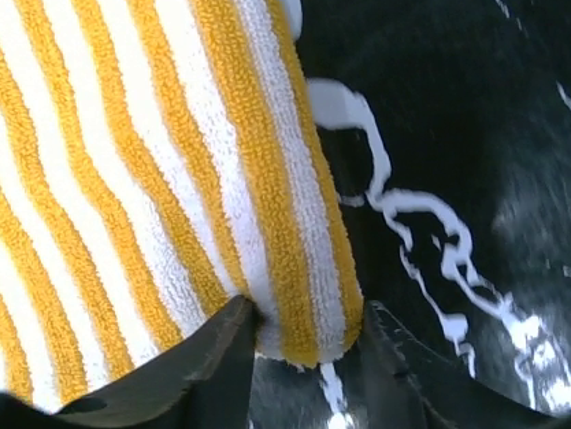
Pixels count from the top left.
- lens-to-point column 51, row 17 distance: 152 mm.
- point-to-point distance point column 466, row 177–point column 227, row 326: 73 mm.
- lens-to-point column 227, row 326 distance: 118 mm.
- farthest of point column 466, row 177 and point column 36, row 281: Point column 36, row 281.
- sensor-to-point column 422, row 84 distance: 140 mm.
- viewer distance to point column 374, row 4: 140 mm.
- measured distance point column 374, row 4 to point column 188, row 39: 49 mm.
